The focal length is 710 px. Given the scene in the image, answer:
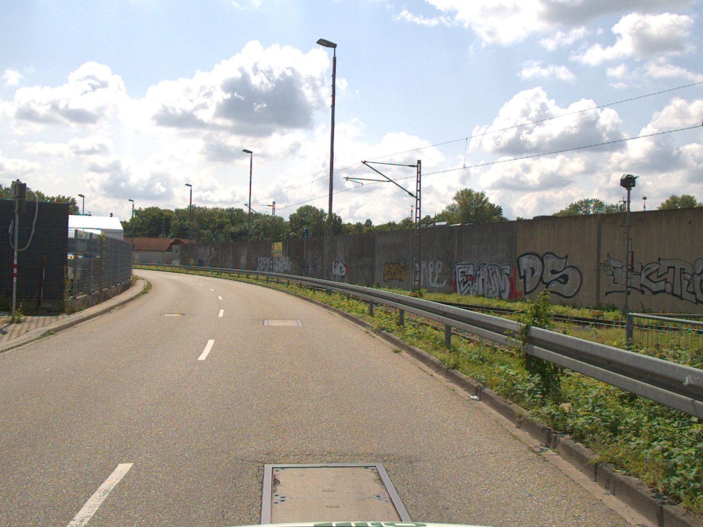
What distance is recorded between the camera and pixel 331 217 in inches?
1144

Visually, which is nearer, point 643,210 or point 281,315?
point 281,315

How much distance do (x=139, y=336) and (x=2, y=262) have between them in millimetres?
6780

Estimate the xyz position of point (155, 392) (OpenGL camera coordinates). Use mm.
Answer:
(-2362, -1482, -8487)

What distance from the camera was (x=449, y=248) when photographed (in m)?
42.9

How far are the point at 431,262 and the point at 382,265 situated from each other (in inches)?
307

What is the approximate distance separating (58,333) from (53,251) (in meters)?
5.16

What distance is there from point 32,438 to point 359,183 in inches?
1366

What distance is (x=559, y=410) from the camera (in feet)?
20.7

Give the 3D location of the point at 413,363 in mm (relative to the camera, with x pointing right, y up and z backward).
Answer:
(963, -1490, -11112)

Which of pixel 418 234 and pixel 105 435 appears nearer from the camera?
pixel 105 435

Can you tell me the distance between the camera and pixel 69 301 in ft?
64.4

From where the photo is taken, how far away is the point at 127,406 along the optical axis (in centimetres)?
771

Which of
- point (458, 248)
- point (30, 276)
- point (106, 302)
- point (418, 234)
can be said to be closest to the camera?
point (30, 276)

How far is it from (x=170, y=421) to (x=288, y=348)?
20.0 ft

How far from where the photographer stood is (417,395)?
27.5 feet

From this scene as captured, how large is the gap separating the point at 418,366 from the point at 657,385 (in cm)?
565

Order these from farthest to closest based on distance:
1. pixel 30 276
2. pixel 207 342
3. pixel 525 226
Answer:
pixel 525 226 > pixel 30 276 > pixel 207 342

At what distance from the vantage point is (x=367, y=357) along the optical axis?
11900mm

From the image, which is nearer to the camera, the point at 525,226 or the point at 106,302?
the point at 106,302

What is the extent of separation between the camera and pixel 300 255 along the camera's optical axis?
2811 inches

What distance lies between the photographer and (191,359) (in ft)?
37.6

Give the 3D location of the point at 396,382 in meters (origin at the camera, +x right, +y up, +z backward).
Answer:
(0.59, -1.48, -9.30)
